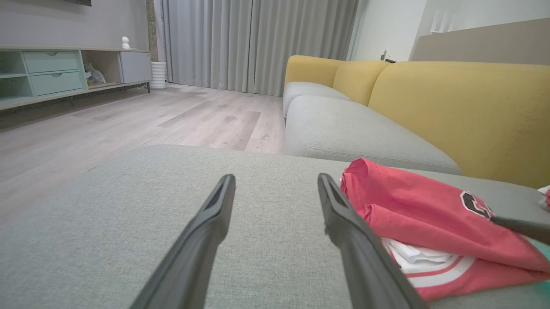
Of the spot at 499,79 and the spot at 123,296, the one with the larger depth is the spot at 499,79.
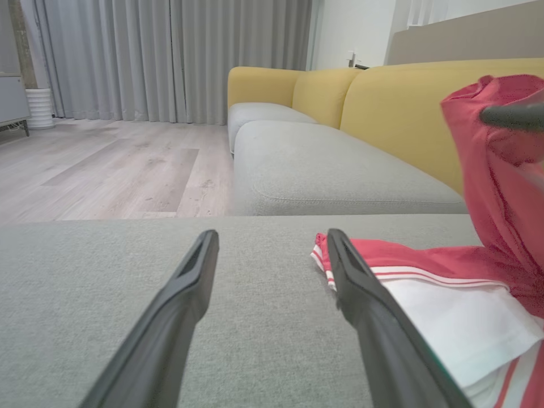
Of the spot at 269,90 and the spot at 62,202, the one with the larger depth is the spot at 269,90.
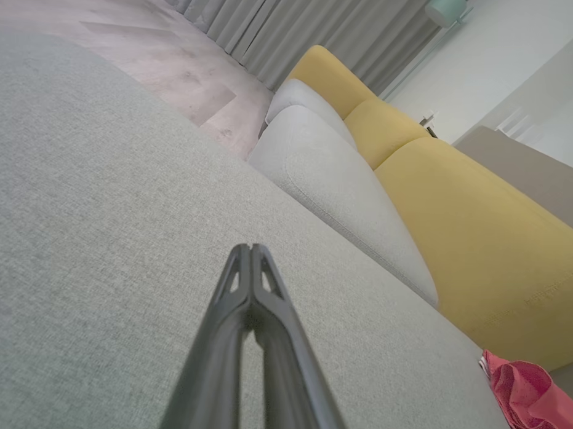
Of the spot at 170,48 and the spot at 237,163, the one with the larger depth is the spot at 170,48.
